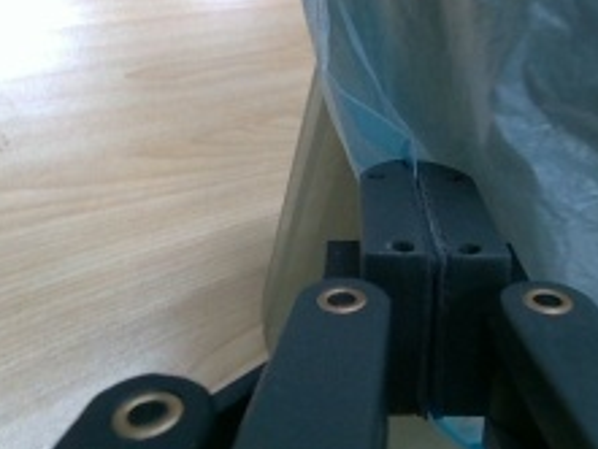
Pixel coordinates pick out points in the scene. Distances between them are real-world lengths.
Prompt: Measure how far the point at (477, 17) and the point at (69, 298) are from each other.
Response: 19 cm

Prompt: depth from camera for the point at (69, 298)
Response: 23 cm

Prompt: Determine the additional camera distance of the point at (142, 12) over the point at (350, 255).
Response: 27 cm

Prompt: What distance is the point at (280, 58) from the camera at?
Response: 37 cm

